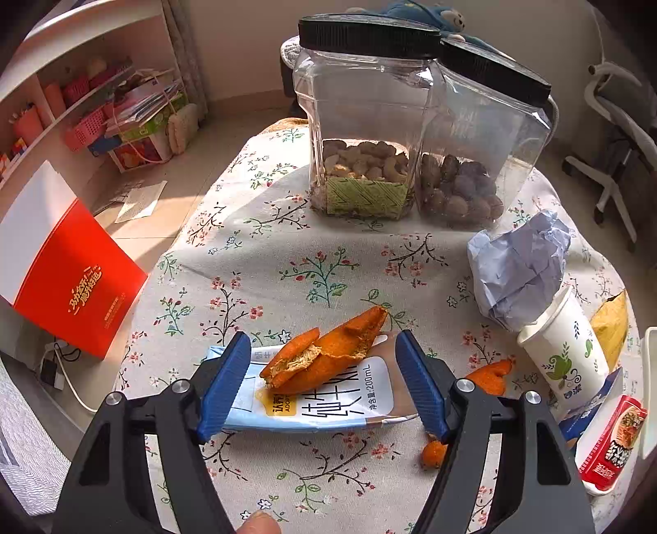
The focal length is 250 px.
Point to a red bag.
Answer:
(78,275)

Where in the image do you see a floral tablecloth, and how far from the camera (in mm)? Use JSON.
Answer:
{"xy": [287, 254], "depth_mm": 193}

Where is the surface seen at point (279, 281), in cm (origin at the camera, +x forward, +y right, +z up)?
(18.8, -3.3, -0.7)

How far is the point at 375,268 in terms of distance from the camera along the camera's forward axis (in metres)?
0.186

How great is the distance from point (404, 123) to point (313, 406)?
0.576 ft

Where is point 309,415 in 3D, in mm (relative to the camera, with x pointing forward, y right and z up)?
(113, -7, -72)

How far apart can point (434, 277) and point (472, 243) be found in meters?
0.041

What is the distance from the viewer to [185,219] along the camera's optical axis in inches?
23.92

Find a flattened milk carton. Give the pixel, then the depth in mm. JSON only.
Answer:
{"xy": [328, 402], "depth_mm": 119}

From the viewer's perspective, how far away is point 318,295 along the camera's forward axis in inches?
7.15

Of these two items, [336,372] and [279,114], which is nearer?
[336,372]

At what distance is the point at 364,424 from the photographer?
0.353 ft

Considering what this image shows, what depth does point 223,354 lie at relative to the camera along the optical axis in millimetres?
89

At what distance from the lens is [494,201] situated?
0.628 feet

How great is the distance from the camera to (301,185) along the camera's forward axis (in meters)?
0.238

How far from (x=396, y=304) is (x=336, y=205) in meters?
0.096

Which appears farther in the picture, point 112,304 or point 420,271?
point 112,304

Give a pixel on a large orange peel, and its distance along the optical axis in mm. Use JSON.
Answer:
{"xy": [328, 353], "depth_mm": 117}

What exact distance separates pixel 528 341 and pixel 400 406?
9.9 cm

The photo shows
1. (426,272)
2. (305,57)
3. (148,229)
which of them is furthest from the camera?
(148,229)

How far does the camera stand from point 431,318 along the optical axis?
0.551 feet
